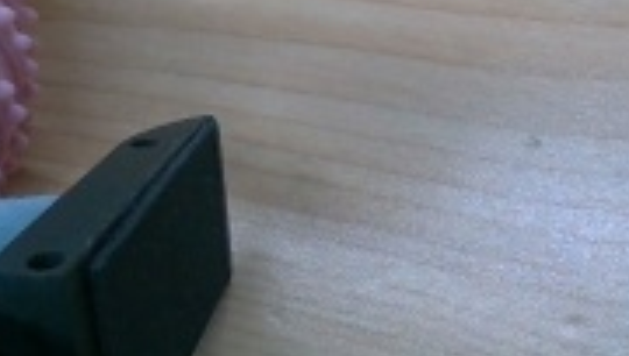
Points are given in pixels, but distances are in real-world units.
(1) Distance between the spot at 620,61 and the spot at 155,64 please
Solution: 7.2 cm
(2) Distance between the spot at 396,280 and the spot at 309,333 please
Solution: 1.3 cm
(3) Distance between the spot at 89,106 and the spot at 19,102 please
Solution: 2.4 cm
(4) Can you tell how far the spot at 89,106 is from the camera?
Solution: 12.1 cm
